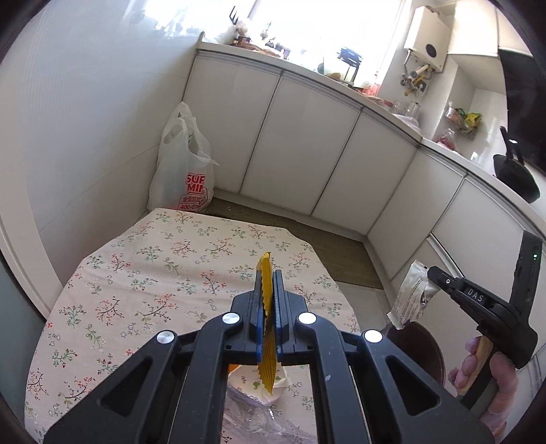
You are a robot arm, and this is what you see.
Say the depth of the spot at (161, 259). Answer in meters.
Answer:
about 0.385 meters
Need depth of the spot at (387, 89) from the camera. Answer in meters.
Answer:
about 1.141 meters
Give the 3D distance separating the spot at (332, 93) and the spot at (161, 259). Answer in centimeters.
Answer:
about 91.7 centimeters
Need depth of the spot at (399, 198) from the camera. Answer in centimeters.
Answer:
about 99.2 centimeters
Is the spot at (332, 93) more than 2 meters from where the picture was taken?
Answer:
nope
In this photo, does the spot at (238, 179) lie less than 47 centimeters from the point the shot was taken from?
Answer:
nope
